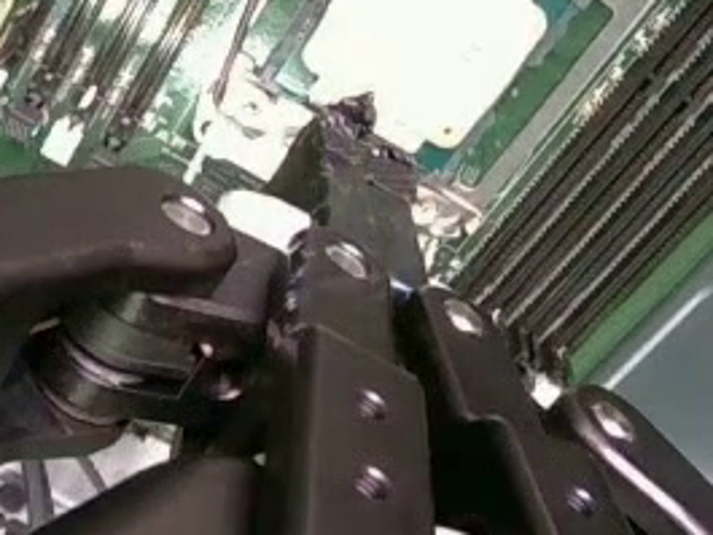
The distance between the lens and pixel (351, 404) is 9.3 centimeters.
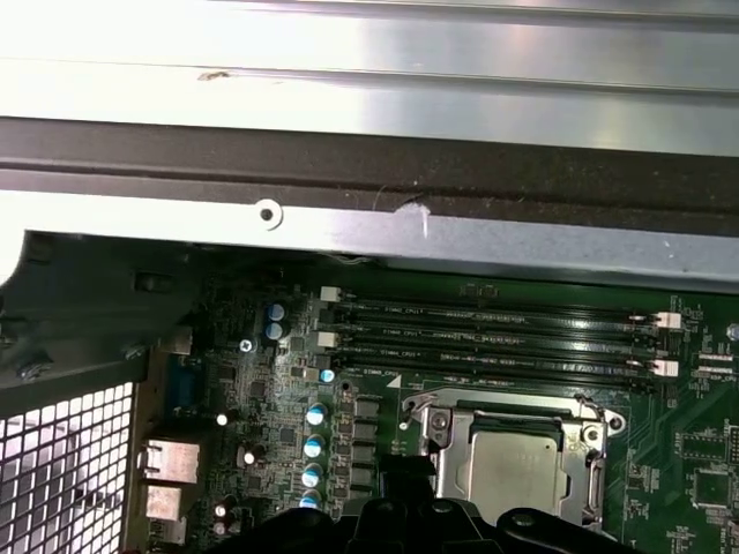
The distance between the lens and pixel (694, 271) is 6.8 centimeters.
